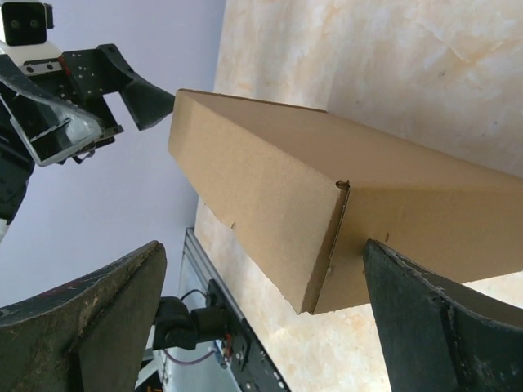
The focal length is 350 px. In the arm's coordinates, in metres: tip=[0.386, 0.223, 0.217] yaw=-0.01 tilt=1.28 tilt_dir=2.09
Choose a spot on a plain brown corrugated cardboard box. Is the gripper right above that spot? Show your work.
Plain brown corrugated cardboard box: at (315, 184)
Where the gripper would land: (293, 246)
Offset right in the image ≈ 0.017 m
Offset up in the image ≈ 0.026 m
Image right, in the arm's axes = (cos(yaw), sin(yaw)) = (cos(-0.01), sin(-0.01)) = (1.000, -0.010)
Image up, in the arm's axes = (-sin(yaw), cos(yaw)) = (0.010, 1.000)
Move = offset right × image right + offset up × image up = 0.017 × (1.000, -0.010) + 0.026 × (0.010, 1.000) = (0.017, 0.026) m
Target = tip + move = (0.386, 0.223) + (0.017, 0.026) = (0.403, 0.249) m
Length of the move = √(0.017² + 0.026²) = 0.031 m
Lined up (within 0.02 m)? 0.031 ≥ 0.02, so no
